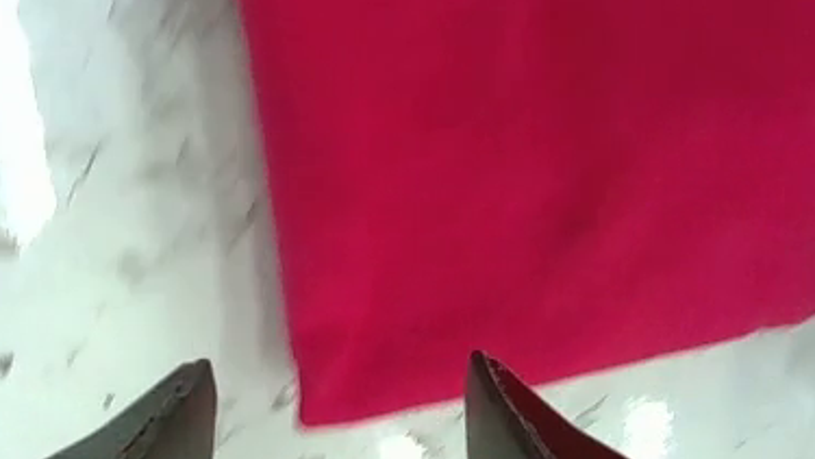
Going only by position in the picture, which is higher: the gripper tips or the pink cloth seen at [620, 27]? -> the pink cloth seen at [620, 27]
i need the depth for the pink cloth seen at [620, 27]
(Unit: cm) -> 19.4
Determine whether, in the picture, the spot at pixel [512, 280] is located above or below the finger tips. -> above
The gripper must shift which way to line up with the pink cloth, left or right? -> right
